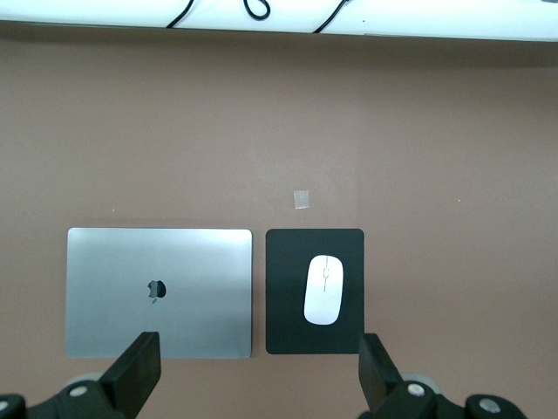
the mouse grasp width:
0.059 m
real length of the mouse:
0.112 m
the mouse depth from viewpoint:
0.558 m
